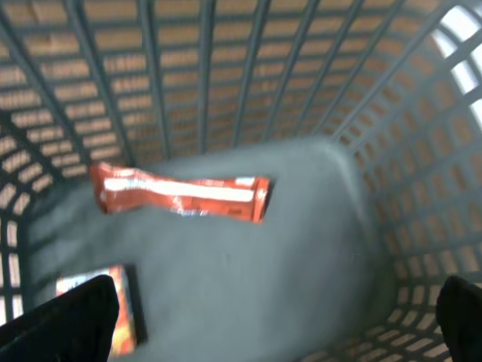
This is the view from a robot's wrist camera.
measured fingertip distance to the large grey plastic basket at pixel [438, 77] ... 25cm
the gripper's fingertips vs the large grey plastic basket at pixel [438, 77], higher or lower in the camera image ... lower
